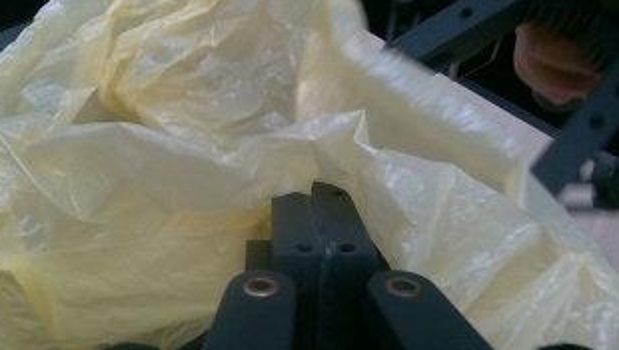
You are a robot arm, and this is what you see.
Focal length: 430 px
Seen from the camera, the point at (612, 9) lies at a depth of 12.9cm.
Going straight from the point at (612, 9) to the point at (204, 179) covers 12.0cm.
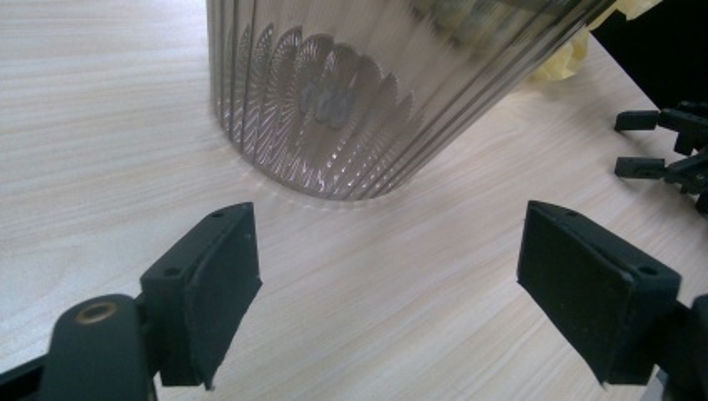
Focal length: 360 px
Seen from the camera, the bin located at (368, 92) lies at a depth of 15.2cm.
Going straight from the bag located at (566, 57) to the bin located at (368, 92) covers 34.0cm.
